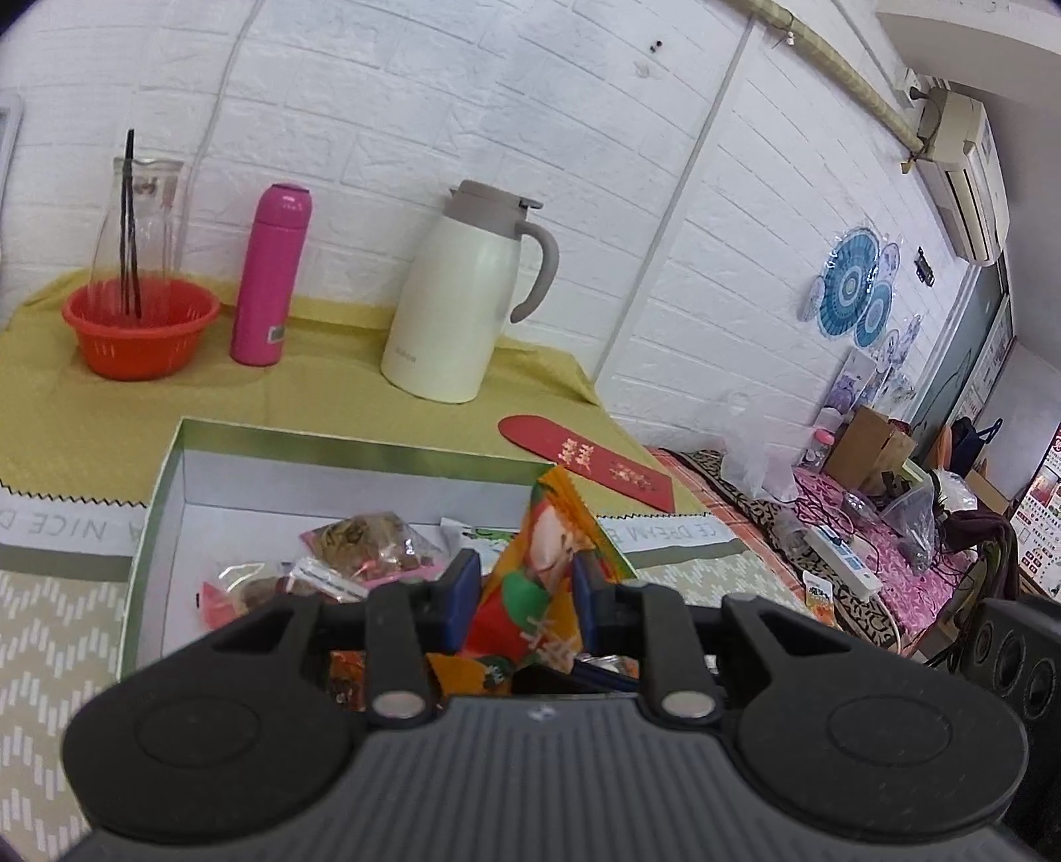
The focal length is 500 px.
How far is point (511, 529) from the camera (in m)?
0.400
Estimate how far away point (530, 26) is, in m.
0.466
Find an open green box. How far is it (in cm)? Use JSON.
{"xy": [160, 504], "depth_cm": 19.5}
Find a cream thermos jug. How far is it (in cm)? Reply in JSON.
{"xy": [465, 298], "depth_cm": 53.0}
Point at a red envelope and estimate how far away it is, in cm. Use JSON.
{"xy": [591, 460], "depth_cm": 58.9}
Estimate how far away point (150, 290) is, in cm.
35.1
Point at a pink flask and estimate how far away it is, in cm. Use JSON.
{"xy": [269, 274], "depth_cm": 43.4}
